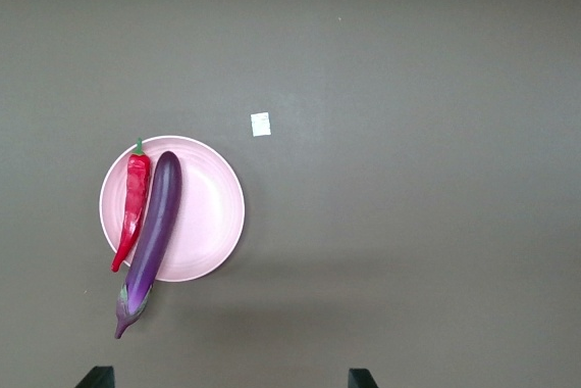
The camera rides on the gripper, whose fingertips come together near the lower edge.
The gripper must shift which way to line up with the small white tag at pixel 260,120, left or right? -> Should be right.
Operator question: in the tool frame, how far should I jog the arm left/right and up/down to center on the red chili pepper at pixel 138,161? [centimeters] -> It's 14.7 centimeters left and 11.6 centimeters up in the gripper's frame.
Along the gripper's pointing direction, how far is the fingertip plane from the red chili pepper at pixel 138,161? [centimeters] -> 36.3 centimeters forward.
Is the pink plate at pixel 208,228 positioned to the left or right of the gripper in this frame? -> Left.
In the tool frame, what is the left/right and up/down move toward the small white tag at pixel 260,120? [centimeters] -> In the gripper's own frame, pointing the fingers straight at the small white tag at pixel 260,120 calls for a shift of 1.3 centimeters right and 17.3 centimeters up.
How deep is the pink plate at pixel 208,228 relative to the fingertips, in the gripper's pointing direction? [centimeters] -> Close to 39.3 centimeters.
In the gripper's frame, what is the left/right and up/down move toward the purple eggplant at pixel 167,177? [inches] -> The sideways and vertical offset from the gripper's axis to the purple eggplant at pixel 167,177 is 4.1 inches left and 3.8 inches up.
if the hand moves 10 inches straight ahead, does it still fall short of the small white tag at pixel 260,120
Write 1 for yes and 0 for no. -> 1
